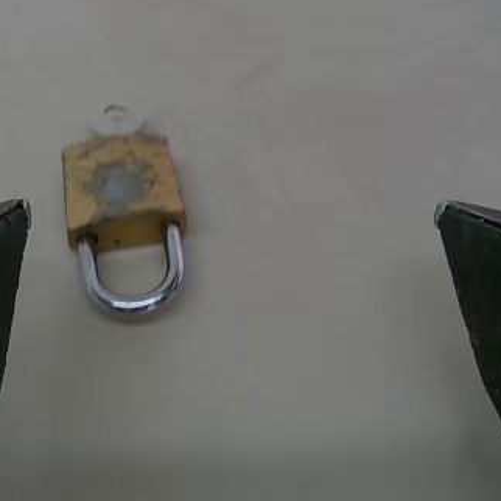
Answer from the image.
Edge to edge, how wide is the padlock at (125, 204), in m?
About 0.022 m.
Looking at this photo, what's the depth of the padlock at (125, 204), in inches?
About 4.6 in.
